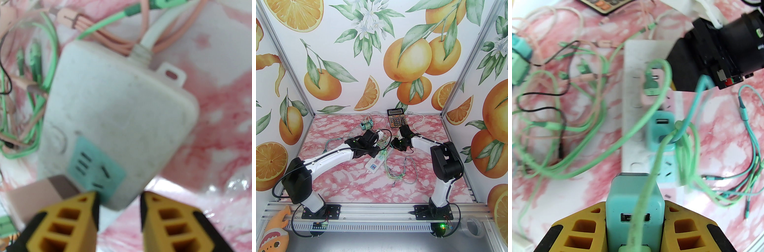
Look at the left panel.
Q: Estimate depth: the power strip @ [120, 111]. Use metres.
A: roughly 0.072 metres
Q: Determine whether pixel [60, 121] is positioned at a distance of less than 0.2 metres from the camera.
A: yes
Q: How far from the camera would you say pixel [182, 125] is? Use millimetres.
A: roughly 62 millimetres
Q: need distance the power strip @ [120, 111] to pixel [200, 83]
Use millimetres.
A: roughly 47 millimetres
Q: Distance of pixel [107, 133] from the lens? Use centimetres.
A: roughly 7.8 centimetres
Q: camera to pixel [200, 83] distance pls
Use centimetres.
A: roughly 8.0 centimetres
